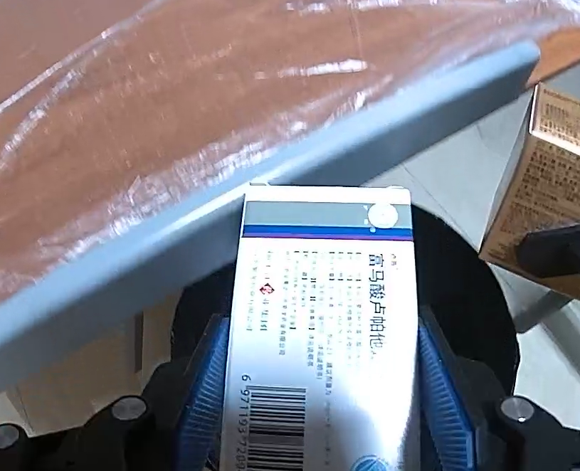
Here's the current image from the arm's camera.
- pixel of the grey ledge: column 171, row 240
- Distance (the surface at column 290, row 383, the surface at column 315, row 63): 15 centimetres.
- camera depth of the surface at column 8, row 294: 14 centimetres.
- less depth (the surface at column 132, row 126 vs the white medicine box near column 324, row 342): The white medicine box near column 324, row 342.
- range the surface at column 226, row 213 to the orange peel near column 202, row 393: Can't see any orange peel.
